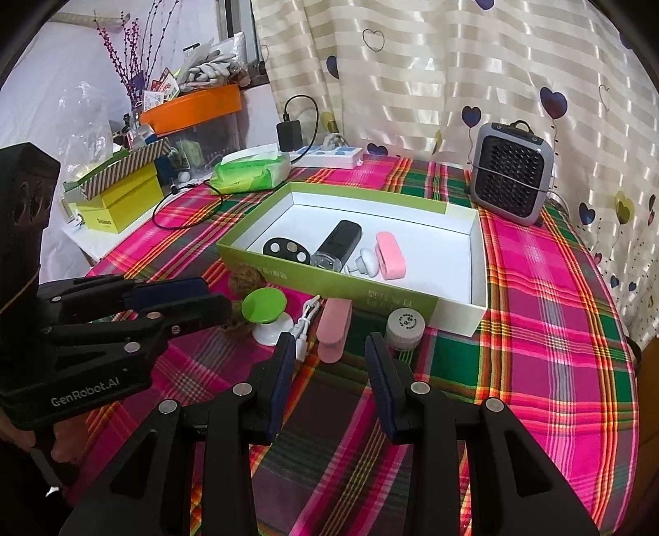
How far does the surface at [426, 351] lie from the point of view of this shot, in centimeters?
16.8

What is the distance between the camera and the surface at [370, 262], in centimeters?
21.2

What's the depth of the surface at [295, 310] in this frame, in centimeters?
20.8

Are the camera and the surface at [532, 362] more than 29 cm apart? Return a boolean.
False

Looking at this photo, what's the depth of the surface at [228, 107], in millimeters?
484

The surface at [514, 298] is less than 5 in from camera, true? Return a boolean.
False

